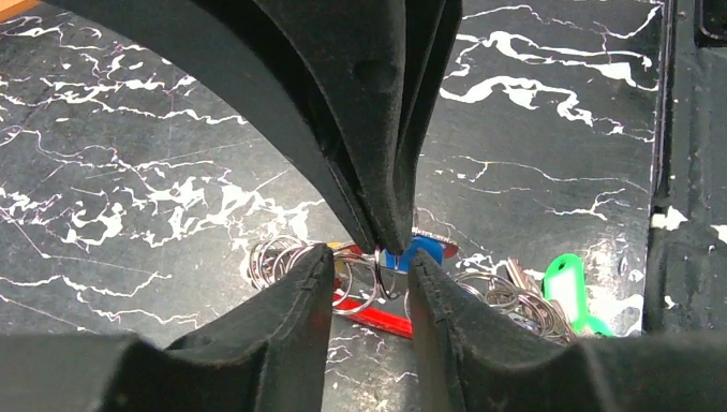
**Question:** Depth of the surface at (563, 182) from the viewer?
**Answer:** About 10.3 in from the camera.

**Question:** closer one? the surface at (654, 124) / the surface at (29, 219)
**Answer:** the surface at (654, 124)

**Question:** Quick one: depth of the surface at (572, 373)?
**Answer:** Maybe 1.3 in.

**Question:** Assess if the surface at (281, 349) is at a larger distance from the camera than the surface at (72, 297).
**Answer:** No.

